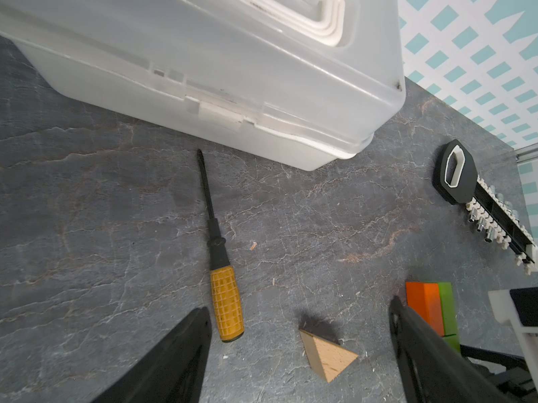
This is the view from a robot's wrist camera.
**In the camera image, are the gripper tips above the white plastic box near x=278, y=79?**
No.

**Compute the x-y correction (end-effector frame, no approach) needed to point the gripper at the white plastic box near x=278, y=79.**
Left: 0.5 in; up: 3.4 in.

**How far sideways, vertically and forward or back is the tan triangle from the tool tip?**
Right: 1.1 in; down: 5.2 in; forward: 2.4 in.

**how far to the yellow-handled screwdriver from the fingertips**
~4.4 in.

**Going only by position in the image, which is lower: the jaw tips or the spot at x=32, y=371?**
The spot at x=32, y=371.

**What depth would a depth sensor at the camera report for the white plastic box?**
~5.7 in.

